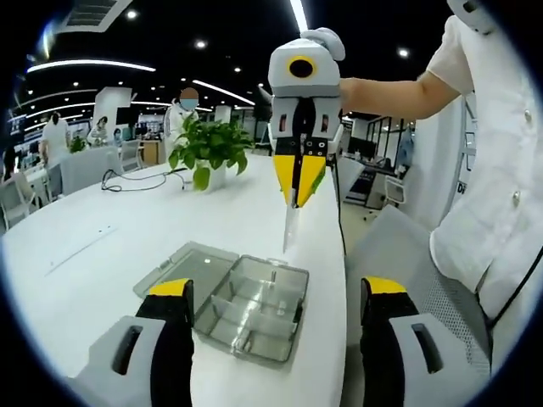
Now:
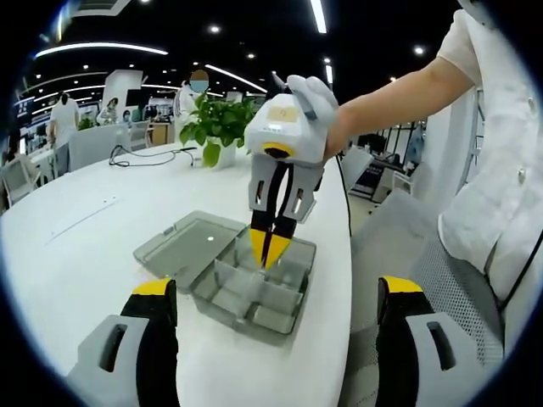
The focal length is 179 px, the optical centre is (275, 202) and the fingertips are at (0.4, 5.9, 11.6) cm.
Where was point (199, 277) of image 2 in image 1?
[198, 312]
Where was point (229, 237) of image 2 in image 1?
[224, 270]
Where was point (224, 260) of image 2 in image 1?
[219, 295]
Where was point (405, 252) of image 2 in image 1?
[398, 269]
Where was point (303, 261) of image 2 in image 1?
[297, 288]
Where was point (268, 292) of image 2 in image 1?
[265, 320]
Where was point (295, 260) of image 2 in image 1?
[289, 288]
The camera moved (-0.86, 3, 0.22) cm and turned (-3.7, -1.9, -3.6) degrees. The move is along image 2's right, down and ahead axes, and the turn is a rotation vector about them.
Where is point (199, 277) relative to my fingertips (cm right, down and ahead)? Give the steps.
Same point in image 1: (198, 312)
Lens distortion: too large to triangulate
Estimated depth ≈ 18.3 cm
Right of the camera ≈ -8.8 cm
Down from the camera ≈ 8.8 cm
Offset = (right, down, depth) - fingertips = (-8.8, 8.8, 18.3) - (0.4, 5.9, 11.6) = (-9.2, 2.9, 6.7) cm
Would closing now pinch that exact spot? no
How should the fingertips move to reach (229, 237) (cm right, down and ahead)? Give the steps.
Same point in image 1: (224, 270)
Lens distortion: too large to triangulate
Estimated depth ≈ 28.3 cm
Right of the camera ≈ -7.5 cm
Down from the camera ≈ 5.8 cm
Offset = (right, down, depth) - fingertips = (-7.5, 5.8, 28.3) - (0.4, 5.9, 11.6) = (-7.9, -0.1, 16.7) cm
Would closing now pinch that exact spot? no
